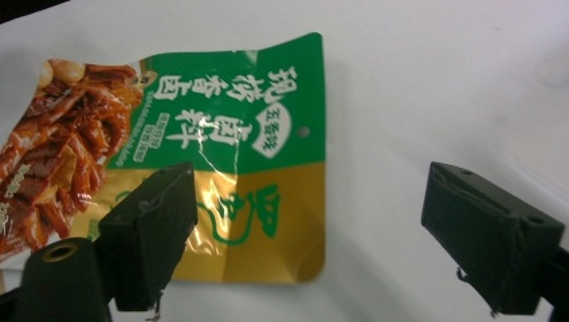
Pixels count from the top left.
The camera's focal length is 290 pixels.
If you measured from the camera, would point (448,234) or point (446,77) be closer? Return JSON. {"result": "point (448,234)"}
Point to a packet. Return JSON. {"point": [222, 167]}
